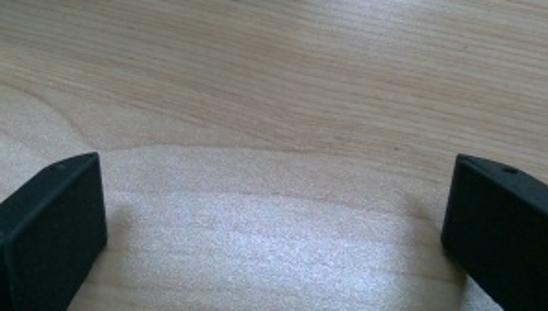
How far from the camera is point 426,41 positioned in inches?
5.43

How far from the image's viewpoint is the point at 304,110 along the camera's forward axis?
12.2cm

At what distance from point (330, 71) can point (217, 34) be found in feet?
0.128

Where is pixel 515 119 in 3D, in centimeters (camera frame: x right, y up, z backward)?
(7.2, 1.1, -12.7)

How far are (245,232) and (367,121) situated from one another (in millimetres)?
50

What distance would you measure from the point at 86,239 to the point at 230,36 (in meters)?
0.083

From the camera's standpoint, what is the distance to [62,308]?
0.217ft

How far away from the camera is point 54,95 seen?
116 mm

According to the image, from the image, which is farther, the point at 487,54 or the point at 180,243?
the point at 487,54

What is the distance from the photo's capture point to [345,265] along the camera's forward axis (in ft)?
0.334

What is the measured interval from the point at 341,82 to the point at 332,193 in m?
0.038

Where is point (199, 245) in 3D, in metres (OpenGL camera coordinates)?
(-0.019, -0.022, -0.100)

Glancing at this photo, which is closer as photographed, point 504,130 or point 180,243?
point 180,243

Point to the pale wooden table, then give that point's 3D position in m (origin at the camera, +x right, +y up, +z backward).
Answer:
(263,49), at (-0.004, 0.035, -0.131)

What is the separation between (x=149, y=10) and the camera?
0.135 meters

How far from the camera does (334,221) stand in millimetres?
107

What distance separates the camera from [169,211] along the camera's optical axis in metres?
0.103
